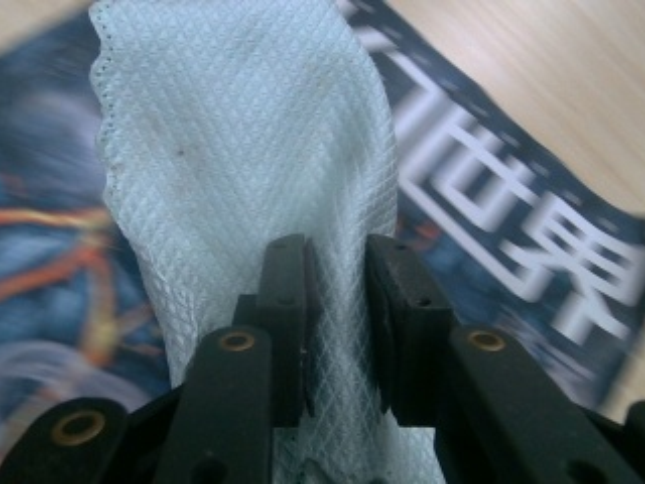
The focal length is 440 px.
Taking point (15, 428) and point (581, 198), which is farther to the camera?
point (581, 198)

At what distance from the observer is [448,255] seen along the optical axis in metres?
0.134

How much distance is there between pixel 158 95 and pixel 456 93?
0.103 metres

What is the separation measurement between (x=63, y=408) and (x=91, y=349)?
0.045 metres

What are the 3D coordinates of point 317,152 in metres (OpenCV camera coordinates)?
(-0.001, -0.021, 0.104)

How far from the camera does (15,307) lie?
93 millimetres

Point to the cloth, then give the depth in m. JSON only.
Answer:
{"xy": [256, 152], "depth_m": 0.101}

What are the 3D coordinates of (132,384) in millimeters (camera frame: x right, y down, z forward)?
(-43, 32, 97)

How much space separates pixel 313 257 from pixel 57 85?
8.2cm

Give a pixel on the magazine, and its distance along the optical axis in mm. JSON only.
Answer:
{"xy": [521, 232], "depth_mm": 144}

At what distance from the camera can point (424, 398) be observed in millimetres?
76

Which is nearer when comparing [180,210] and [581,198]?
[180,210]

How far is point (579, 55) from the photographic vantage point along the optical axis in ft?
0.656

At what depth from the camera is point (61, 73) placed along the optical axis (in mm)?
111

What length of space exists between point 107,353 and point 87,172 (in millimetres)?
44

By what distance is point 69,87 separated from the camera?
0.109m

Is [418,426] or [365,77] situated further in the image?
[365,77]

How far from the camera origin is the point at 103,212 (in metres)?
0.102

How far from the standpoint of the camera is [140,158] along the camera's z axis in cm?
9.2
